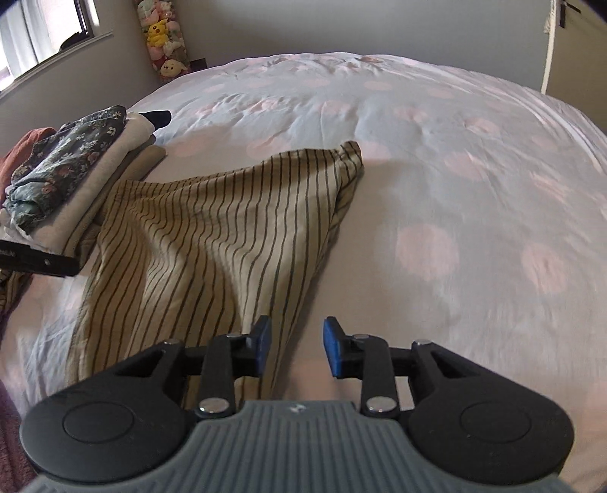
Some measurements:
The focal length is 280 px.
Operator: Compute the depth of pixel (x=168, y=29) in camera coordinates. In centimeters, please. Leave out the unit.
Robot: 126.5
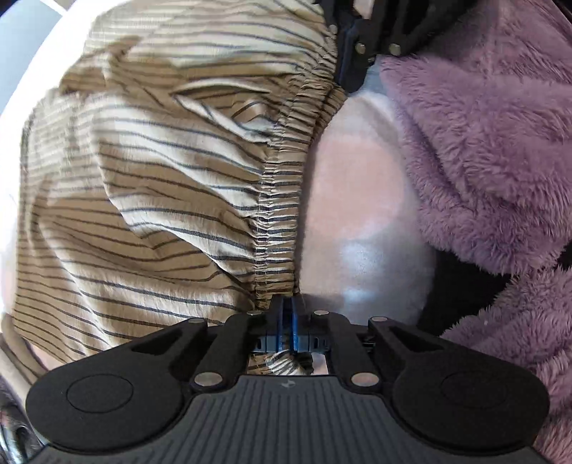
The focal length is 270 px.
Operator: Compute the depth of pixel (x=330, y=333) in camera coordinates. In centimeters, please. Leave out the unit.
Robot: 8.9
